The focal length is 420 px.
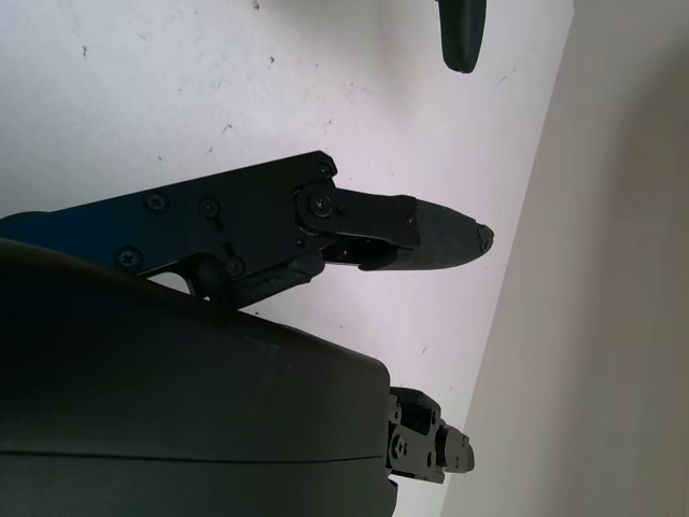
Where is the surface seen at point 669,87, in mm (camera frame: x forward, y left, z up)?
(667, -502, 273)

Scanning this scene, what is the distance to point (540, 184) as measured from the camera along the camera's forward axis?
69.3cm

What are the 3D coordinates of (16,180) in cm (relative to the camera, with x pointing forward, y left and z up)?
(14.2, 11.4, 2.7)

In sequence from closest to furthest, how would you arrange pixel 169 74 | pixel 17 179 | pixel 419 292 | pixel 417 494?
1. pixel 17 179
2. pixel 169 74
3. pixel 419 292
4. pixel 417 494

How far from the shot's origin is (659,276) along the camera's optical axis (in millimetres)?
587

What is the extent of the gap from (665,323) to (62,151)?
2.234 ft

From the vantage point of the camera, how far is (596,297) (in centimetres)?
60.9

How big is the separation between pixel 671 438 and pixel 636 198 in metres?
0.34

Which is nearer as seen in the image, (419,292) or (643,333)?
(419,292)

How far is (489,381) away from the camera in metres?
0.63

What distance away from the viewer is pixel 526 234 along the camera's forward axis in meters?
0.68

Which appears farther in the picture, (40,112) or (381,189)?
(381,189)

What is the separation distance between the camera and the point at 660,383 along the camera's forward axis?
0.54 m

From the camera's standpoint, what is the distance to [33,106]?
5.65 inches

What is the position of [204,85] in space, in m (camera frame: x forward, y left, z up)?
(0.196, 0.070, 0.081)

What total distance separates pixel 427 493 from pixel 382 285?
358 mm

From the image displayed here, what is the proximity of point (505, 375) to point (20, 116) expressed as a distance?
62.6 centimetres

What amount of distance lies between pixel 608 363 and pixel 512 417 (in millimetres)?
150

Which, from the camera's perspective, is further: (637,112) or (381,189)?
(637,112)

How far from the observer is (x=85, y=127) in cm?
15.8

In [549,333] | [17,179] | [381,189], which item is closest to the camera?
[17,179]

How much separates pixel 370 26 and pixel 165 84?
0.576 feet

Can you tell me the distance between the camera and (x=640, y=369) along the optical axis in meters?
0.56
